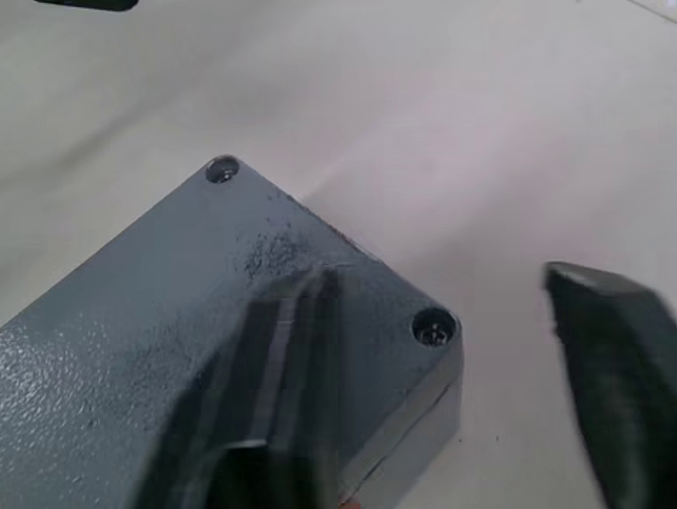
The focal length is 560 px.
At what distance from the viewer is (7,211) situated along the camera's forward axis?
8.41 inches

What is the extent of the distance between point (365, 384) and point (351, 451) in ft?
0.036

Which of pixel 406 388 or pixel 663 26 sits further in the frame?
pixel 663 26

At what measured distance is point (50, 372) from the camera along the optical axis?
0.109 metres

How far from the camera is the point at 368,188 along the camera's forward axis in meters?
0.188

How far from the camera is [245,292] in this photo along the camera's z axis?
116 millimetres

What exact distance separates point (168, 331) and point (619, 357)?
8.4 cm

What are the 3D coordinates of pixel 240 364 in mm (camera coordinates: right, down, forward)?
(-12, 14, 71)

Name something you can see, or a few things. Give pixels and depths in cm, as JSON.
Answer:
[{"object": "grey lid", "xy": [127, 347], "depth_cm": 11.6}]

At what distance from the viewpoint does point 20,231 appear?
8.13 inches

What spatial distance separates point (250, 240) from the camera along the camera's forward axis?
12.4 cm

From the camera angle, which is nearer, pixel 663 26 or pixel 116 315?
pixel 116 315

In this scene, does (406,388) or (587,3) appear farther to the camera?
(587,3)

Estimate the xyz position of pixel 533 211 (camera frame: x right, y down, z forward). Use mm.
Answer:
(61, -13, 169)

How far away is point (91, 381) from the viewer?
10.6 cm

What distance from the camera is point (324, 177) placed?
19.4cm

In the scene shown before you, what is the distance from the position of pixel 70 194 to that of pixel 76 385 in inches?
4.97

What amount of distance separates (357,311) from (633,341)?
4.7cm
